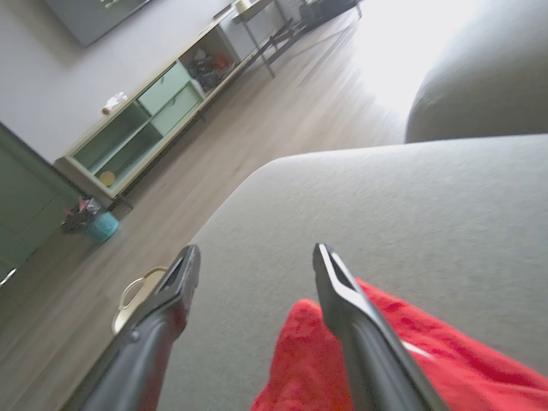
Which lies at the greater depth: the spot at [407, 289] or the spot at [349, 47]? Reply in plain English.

The spot at [349, 47], I'd say.

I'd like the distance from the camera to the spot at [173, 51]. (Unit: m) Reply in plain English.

That's 2.382 m.

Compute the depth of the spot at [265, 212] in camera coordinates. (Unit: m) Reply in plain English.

Depth: 0.393 m.

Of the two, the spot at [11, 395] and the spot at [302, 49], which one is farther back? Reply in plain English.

The spot at [302, 49] sits farther back.

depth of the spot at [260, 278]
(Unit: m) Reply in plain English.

It's roughly 0.300 m from the lens.

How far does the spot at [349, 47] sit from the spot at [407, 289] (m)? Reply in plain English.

Approximately 1.940 m.

